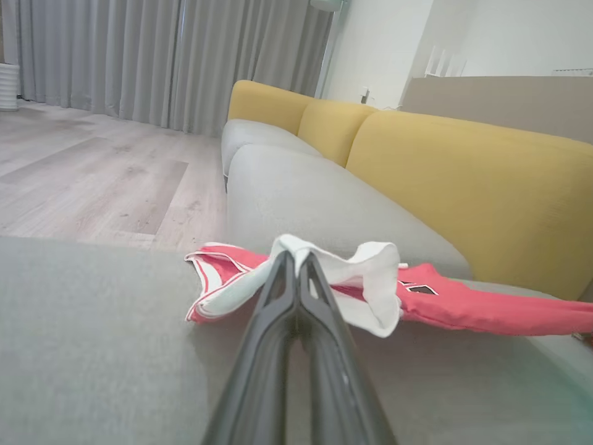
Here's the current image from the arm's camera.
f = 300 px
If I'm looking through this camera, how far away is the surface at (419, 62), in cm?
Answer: About 178.0 cm
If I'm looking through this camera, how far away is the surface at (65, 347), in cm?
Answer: About 21.7 cm
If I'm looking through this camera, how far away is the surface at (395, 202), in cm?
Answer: About 108.0 cm
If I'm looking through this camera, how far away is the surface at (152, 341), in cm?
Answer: About 24.0 cm
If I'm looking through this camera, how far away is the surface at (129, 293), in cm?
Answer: About 29.0 cm
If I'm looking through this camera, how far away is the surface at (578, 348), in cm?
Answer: About 39.1 cm
